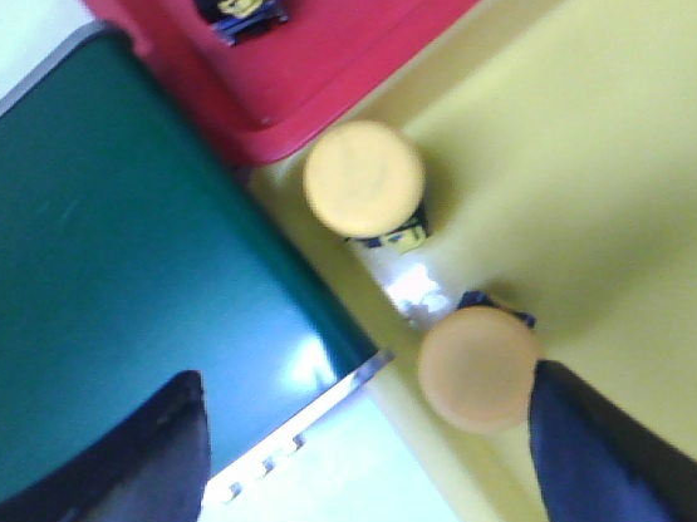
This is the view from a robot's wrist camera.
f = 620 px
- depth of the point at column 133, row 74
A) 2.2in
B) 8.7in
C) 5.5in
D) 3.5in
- B
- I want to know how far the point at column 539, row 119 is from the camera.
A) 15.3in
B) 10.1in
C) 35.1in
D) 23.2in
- B
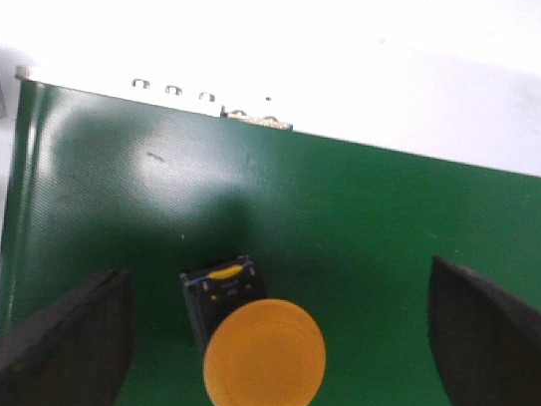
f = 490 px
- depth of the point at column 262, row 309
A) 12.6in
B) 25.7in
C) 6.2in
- C
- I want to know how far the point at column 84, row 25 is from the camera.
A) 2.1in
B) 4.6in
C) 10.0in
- C
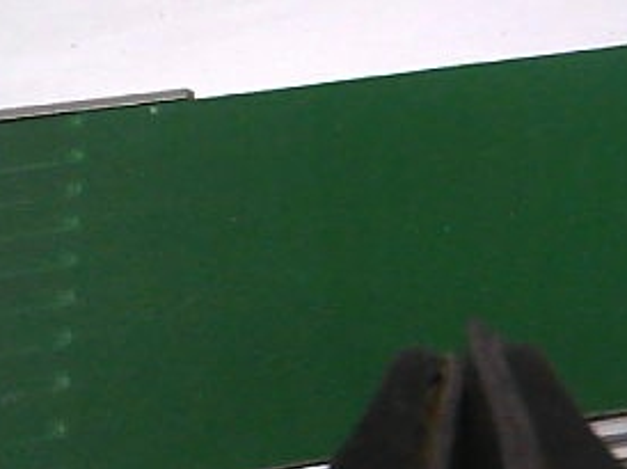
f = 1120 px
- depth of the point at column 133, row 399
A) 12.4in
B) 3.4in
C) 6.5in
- A
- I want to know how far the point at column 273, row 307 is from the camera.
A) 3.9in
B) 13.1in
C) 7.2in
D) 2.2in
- B
